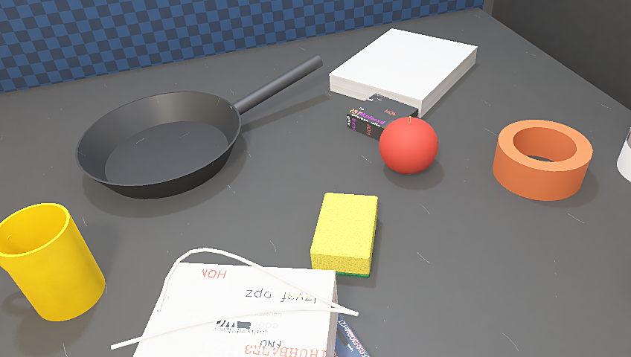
Q1. Order the pan seen at column 170, row 138 and the sponge seen at column 345, row 235 by distance to the camera: which is closest?
A1. The sponge

Q2. which of point column 225, row 320 and point column 350, row 93 does the camera see from farther away
A2. Point column 350, row 93

Q3. At what distance from the camera does point column 34, row 212 appear?
A3. 52.3 cm

Q4. Which is closer to where the photo was taken from, point column 82, row 272 or point column 382, row 173?
A4. Point column 82, row 272

Q5. Q: distance between the pan seen at column 170, row 138 and point column 349, row 125?
A5. 28.5 cm

